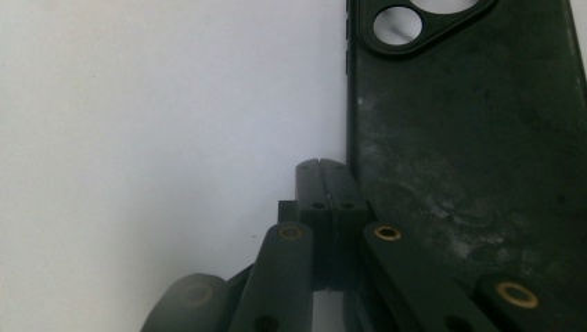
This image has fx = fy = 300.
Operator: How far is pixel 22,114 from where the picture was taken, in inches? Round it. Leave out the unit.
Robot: 6
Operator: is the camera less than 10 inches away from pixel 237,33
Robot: Yes
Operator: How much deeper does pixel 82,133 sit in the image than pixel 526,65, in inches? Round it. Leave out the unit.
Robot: 2
